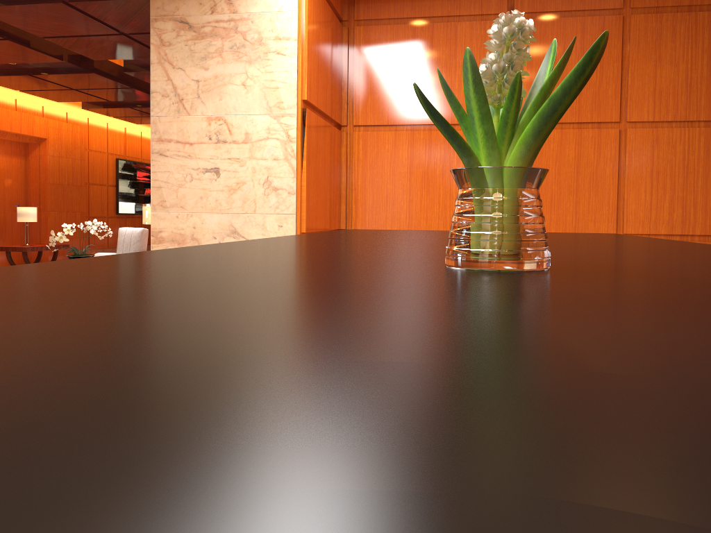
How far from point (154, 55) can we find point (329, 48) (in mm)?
1176

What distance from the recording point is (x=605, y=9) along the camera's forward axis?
14.4 ft

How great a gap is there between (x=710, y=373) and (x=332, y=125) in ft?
14.5

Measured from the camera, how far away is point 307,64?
3.69m

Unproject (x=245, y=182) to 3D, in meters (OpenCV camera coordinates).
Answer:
(-0.67, -0.36, 3.74)

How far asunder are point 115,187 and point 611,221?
552 inches

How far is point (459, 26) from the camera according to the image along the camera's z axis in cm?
456

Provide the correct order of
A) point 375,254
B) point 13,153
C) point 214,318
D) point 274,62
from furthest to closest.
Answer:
point 13,153, point 274,62, point 375,254, point 214,318

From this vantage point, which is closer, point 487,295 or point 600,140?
point 487,295

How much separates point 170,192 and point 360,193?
4.93 ft

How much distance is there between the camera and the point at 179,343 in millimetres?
247

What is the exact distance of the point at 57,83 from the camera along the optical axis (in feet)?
32.9

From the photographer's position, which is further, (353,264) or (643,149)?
(643,149)

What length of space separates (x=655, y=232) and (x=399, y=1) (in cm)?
252

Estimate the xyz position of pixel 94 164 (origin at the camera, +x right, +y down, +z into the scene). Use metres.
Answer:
(-6.34, -1.87, 14.93)

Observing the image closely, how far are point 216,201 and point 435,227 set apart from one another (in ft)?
5.60

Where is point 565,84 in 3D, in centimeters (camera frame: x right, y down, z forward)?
(19, -14, 54)

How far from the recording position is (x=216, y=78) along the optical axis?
12.3ft

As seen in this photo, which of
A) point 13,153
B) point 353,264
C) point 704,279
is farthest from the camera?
point 13,153

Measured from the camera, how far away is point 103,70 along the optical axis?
31.1 feet

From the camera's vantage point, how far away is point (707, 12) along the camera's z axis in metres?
4.27

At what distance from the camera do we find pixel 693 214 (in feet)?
14.2

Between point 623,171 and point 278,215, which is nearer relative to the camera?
point 278,215
